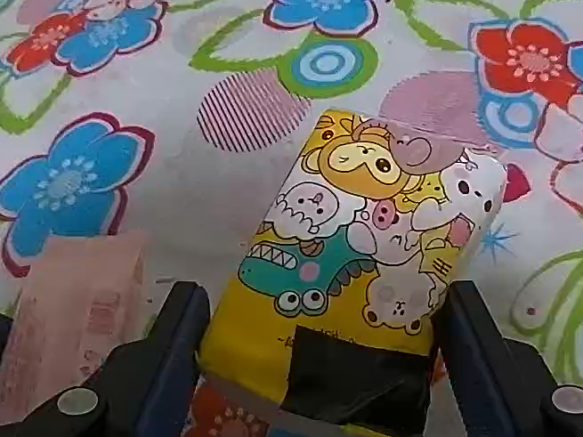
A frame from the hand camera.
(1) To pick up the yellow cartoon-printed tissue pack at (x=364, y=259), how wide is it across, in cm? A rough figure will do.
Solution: Looks like 4 cm.
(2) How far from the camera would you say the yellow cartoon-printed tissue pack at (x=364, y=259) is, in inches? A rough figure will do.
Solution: Somewhere near 5 in.
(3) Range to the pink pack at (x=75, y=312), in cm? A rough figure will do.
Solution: Its depth is about 14 cm.
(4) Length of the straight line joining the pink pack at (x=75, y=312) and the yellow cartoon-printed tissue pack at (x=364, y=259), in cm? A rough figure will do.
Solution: 8 cm
